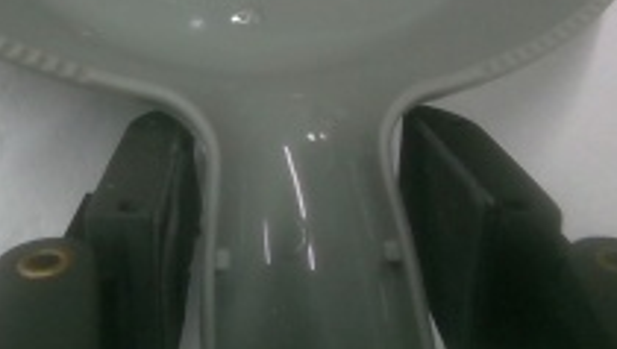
The distance separating the grey dustpan handle at pixel (x=304, y=280) and the point at (x=42, y=98) is roughly 6.9 centimeters.
The depth of the grey dustpan handle at pixel (x=304, y=280) is 8.2 centimeters.
The point at (x=42, y=98) has a depth from the camera of 11.9 centimeters.
The estimated depth of the point at (x=439, y=156) from the camera is 8.6 centimeters.
Seen from the camera, the point at (x=606, y=283) lies at a depth of 6.6 centimeters.
Comparing the point at (x=83, y=156) and the point at (x=321, y=324), the more distant object is the point at (x=83, y=156).
